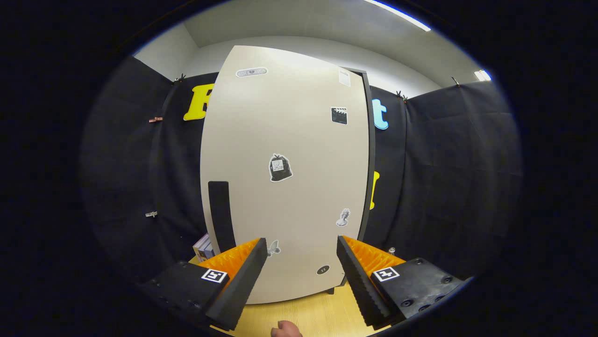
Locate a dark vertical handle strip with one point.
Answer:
(221,218)

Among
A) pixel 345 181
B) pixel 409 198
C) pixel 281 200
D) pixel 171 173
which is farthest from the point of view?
pixel 409 198

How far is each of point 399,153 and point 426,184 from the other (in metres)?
0.325

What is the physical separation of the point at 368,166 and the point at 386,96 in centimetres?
96.9

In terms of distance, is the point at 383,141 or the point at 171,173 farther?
the point at 383,141

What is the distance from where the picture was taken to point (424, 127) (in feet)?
2.513

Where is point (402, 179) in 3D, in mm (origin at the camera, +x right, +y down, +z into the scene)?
(737, 46, 965)

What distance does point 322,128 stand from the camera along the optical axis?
28.8cm

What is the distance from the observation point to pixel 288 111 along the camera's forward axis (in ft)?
0.847

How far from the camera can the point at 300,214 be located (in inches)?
11.26

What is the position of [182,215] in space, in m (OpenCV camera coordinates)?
(-0.745, 0.291, 0.704)

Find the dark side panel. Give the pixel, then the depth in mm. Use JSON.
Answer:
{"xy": [370, 159], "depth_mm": 338}

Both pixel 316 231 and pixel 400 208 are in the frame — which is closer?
pixel 316 231

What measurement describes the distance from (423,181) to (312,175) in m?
0.945

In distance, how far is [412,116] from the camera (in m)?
0.861

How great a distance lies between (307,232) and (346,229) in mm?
105

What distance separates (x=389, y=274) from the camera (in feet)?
0.198

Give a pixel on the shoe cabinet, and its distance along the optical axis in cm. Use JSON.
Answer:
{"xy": [285, 178], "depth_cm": 26.7}

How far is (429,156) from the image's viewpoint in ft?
2.460

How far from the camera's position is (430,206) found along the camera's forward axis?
0.715m
